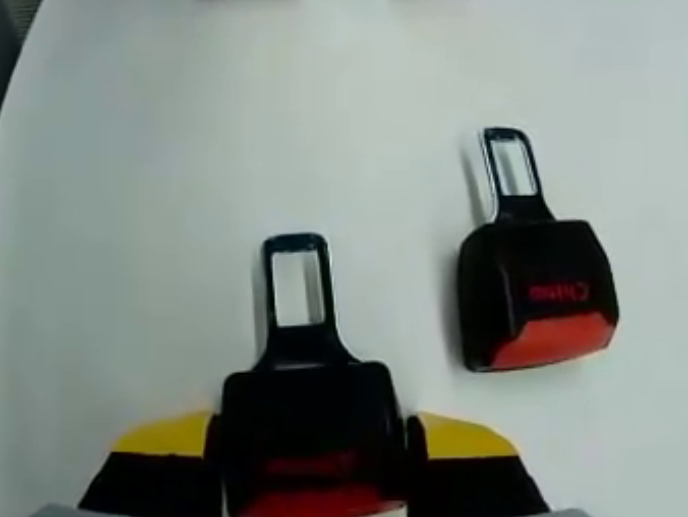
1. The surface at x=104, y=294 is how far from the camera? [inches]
5.3 in or so.
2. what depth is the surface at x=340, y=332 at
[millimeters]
I'd say 141 mm.
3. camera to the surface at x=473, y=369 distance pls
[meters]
Approximately 0.137 m.
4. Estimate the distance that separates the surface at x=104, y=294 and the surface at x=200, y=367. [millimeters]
I get 44 mm.
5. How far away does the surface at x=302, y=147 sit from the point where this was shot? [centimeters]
About 16.3 cm.
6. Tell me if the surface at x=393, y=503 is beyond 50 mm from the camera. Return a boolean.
true
